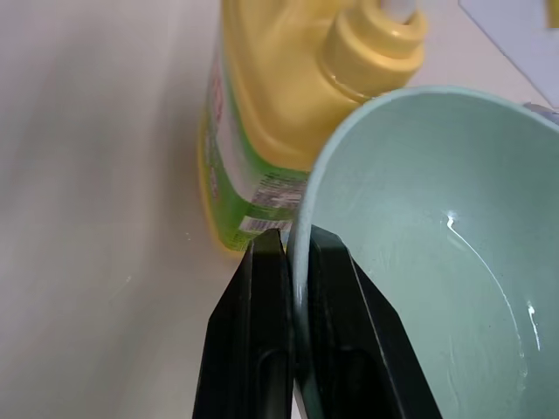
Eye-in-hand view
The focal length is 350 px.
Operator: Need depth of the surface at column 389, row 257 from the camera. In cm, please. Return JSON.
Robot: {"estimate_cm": 13.5}
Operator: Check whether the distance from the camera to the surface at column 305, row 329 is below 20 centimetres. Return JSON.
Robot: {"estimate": true}
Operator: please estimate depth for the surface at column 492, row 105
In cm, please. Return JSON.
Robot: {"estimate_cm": 11.4}
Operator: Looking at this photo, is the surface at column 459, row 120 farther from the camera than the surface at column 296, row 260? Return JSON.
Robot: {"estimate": true}
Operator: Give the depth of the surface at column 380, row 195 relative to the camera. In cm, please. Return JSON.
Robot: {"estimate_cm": 13.3}
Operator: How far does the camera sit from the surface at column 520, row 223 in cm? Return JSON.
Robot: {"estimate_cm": 14.5}
